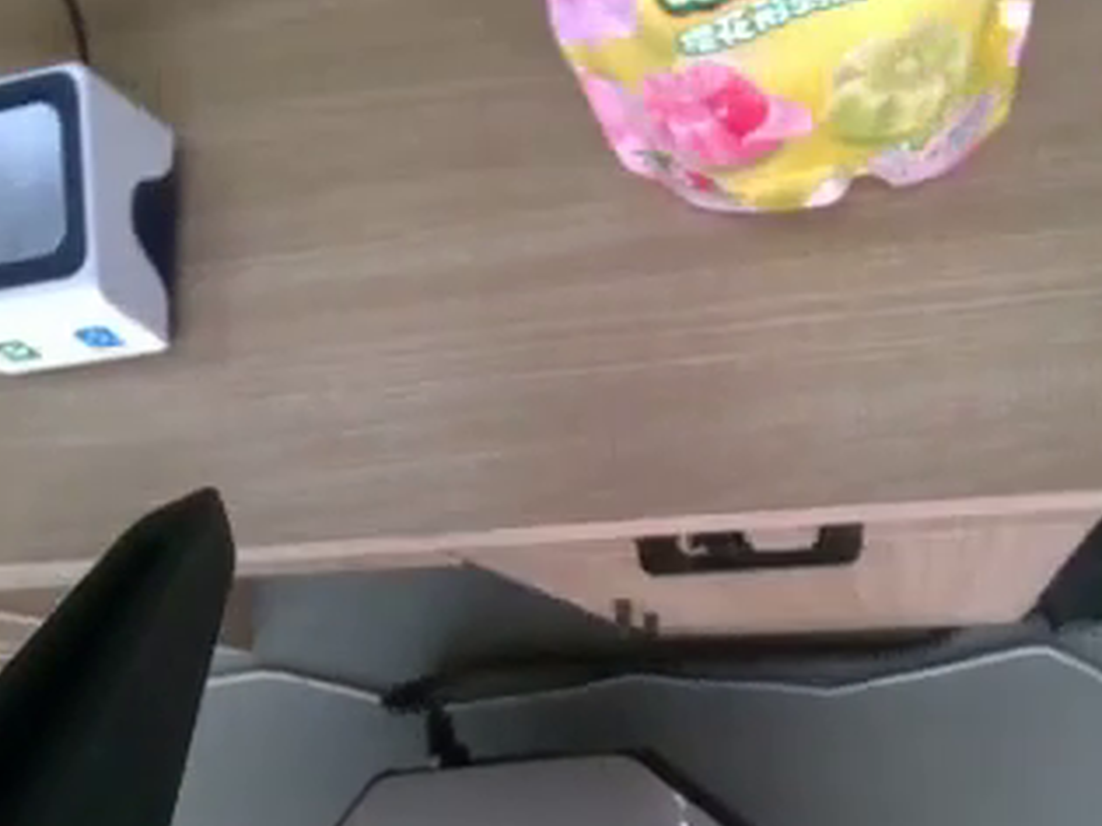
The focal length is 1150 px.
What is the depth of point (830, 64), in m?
0.38
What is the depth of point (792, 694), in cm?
119.6
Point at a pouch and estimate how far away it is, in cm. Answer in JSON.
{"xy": [816, 57], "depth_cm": 37.5}
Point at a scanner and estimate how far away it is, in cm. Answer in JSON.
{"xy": [29, 215], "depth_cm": 49.1}
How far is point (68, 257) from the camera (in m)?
0.48
